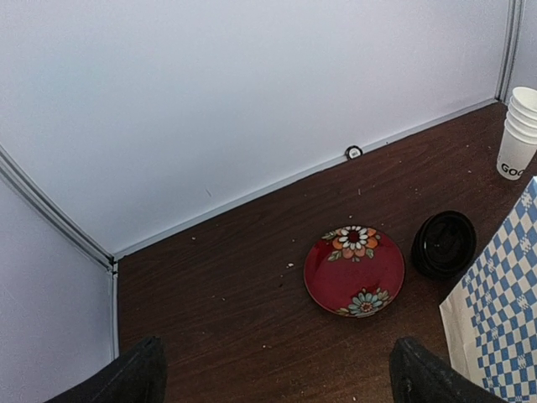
Can you tell how far the red plate is from the camera?
1. 67.7cm 2. 42.6cm
2
I'm curious how wide the red plate is.
1. 50.7cm 2. 92.0cm 3. 15.4cm 4. 27.9cm
3
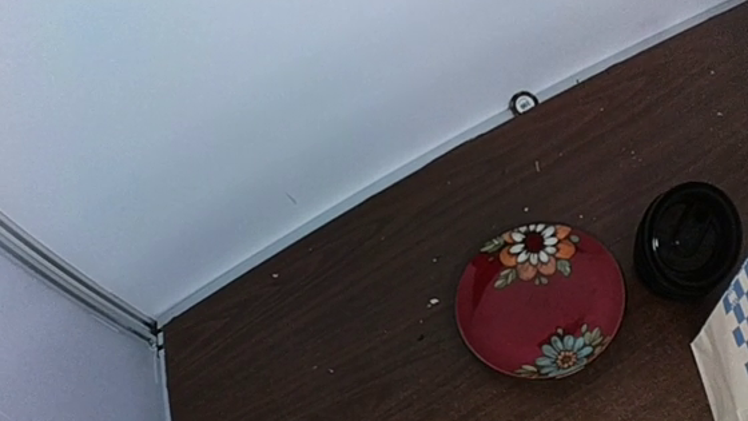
Can you tell how far the red plate is from the camera?
1. 9.2cm 2. 41.0cm 3. 19.4cm
2
